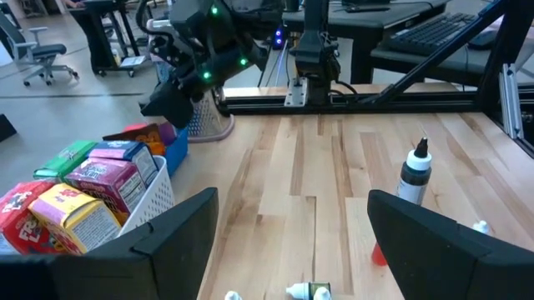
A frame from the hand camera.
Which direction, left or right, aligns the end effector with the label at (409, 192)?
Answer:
right
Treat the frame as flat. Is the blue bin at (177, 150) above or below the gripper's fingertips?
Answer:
In the frame, the blue bin at (177, 150) is above the gripper's fingertips.
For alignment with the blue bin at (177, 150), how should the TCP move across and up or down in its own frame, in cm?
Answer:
Move 18.7 cm to the left and 11.6 cm down.
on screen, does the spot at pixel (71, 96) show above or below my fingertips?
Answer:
The spot at pixel (71, 96) appears above the fingertips in the 2D image.
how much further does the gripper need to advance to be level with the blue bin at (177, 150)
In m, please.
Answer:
0.388 m.
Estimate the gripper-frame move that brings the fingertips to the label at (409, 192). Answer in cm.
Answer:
Measured from the fingertips in the tool frame, the label at (409, 192) lies 17.7 cm to the right, 11.8 cm down and 22.6 cm forward.
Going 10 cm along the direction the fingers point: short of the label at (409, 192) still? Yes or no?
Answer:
Yes.
